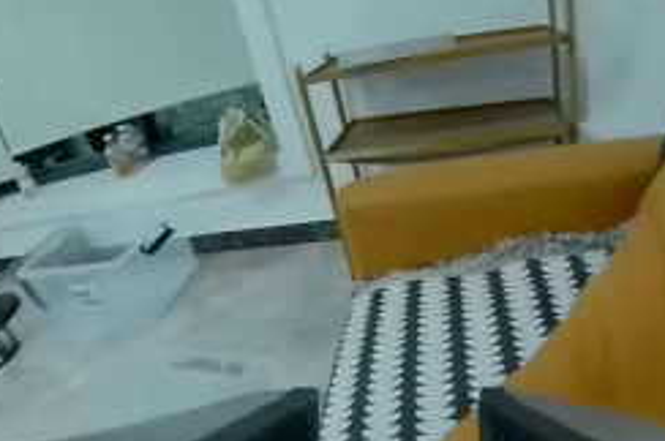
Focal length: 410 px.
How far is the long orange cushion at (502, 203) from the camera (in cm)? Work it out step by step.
Physical size ~ 13.3 cm
Edge pixels: (493, 156), (509, 236)
Size in the image = sqrt((509 - 493)**2 + (236 - 156)**2) = 82 px
Depth = focal length * physical size / size in the image = 410 * 13.3 / 82 = 66.5 cm
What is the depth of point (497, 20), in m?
1.118
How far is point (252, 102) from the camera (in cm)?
163.8
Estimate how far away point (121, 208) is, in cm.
158.3
